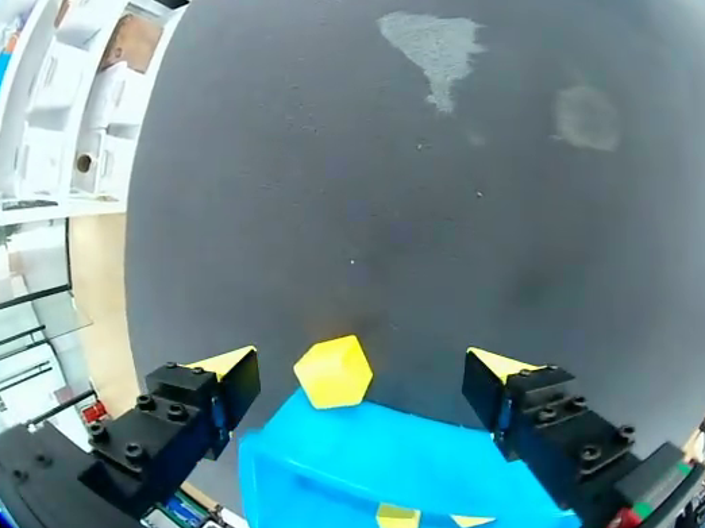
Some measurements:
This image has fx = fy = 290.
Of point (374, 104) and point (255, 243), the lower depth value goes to point (374, 104).
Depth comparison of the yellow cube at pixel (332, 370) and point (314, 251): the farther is point (314, 251).
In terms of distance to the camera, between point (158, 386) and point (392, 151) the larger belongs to point (392, 151).
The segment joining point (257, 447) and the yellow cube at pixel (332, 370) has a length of 5.7 centimeters.
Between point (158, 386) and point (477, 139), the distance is 16.8 centimeters.
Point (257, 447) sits 11.2 centimeters from the camera.
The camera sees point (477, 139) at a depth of 12.5 centimeters.
